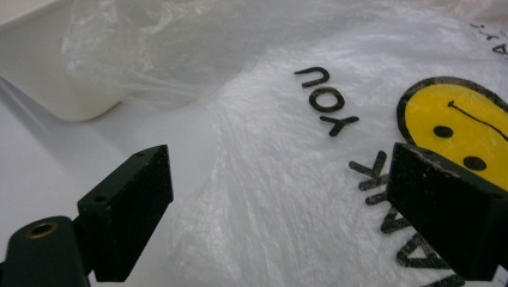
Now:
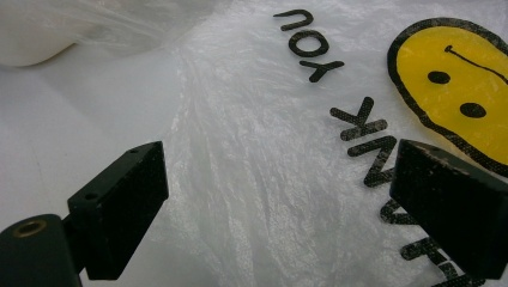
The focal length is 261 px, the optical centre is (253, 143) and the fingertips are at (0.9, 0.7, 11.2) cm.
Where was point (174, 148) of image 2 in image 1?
[214, 197]
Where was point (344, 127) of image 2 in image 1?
[361, 178]
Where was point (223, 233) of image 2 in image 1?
[262, 275]
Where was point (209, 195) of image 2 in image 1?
[248, 240]
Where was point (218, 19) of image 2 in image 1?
[246, 76]
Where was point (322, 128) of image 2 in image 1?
[342, 179]
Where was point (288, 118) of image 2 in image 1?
[312, 171]
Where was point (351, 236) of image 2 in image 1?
[372, 278]
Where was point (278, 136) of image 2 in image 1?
[305, 187]
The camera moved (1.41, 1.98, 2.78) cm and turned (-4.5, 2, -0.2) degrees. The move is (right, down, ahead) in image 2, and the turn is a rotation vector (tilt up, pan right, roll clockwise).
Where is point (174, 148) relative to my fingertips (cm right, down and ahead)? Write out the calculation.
Match in image 1: (214, 197)
Lens distortion: small
Without the rotation = (214, 197) rotated by (4.5, -2, 0.2) degrees = (205, 176)
Parallax in x = 205 - 174 = 31 px
Pixels from centre = 205 - 253 = -48 px
Depth = (focal length · move right - pixels from centre · move ahead) / parallax = (261 · 1.41 - (-48) · 2.78) / 31 = (368.01 - (-133.44)) / 31 = 501.45 / 31 = 16.2 cm
Right of the camera = (x - centre x) · depth / focal length = (174 - 253) · 16.2 / 261 = -4.9 cm
Down from the camera = (y - centre y) · depth / focal length = (148 - 143) · 16.2 / 261 = 0.3 cm
Offset = (right, down, depth) - fingertips = (-4.9, 0.3, 16.2) - (0.9, 0.7, 11.2) = (-5.8, -0.4, 5.0) cm
Between the fingers? no
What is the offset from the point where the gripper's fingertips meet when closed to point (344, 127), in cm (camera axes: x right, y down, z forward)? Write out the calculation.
Match in image 1: (361, 178)
Lens distortion: small
Without the rotation = (361, 178) rotated by (4.5, -2, 0.2) degrees = (350, 157)
Parallax in y = 157 - 127 = 30 px
Pixels from centre = 157 - 143 = 14 px
Depth = (focal length · move down - pixels from centre · move ahead) / parallax = (261 · 1.98 - 14 · 2.78) / 30 = (516.78 - 38.92) / 30 = 477.86 / 30 = 15.9 cm
Right of the camera = (x - centre x) · depth / focal length = (344 - 253) · 15.9 / 261 = 5.5 cm
Down from the camera = (y - centre y) · depth / focal length = (127 - 143) · 15.9 / 261 = -1.0 cm
Offset = (right, down, depth) - fingertips = (5.5, -1.0, 15.9) - (0.9, 0.7, 11.2) = (4.6, -1.7, 4.7) cm
Between the fingers? no
